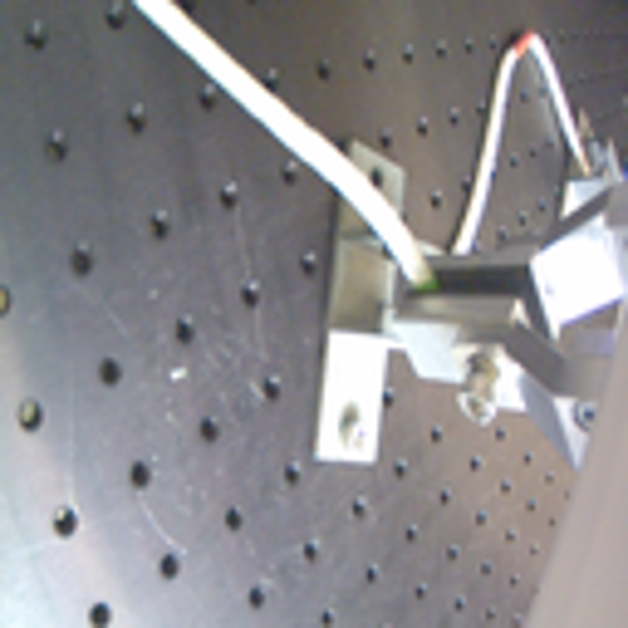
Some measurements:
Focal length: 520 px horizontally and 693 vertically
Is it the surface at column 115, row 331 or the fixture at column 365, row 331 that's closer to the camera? The surface at column 115, row 331
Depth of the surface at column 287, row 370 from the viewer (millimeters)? 173 mm
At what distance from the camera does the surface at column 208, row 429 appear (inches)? 6.3 in
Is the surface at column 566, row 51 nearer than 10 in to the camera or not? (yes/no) No
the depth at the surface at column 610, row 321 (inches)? 14.7 in
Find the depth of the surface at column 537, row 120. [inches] 11.1 in
